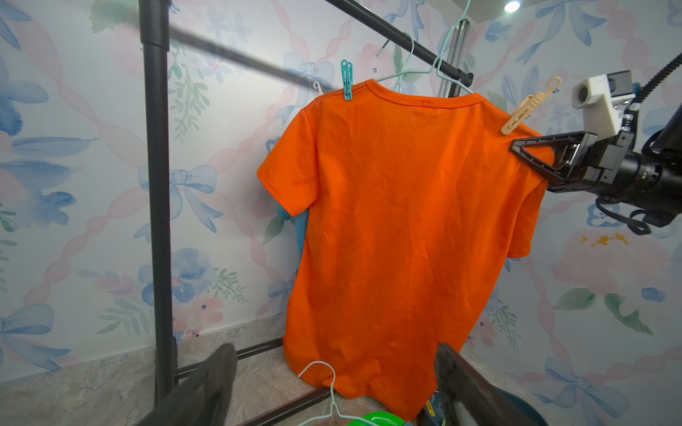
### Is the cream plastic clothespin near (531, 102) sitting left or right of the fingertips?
Right.

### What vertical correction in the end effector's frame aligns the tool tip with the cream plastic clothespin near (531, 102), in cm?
Up by 7.2 centimeters.

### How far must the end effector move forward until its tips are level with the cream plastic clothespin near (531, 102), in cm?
About 28.4 centimeters.

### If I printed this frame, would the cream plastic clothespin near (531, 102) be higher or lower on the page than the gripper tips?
Higher.

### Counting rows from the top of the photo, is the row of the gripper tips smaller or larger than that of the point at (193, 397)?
Smaller.

